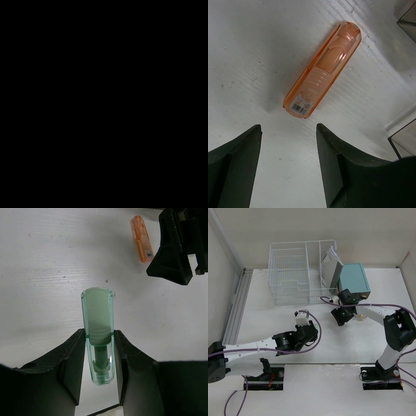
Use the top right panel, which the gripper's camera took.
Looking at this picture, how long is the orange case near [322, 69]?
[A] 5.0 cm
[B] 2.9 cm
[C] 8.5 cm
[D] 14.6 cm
[C]
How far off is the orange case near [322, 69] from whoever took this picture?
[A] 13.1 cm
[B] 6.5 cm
[A]
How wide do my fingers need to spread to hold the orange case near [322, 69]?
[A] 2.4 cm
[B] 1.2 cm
[A]
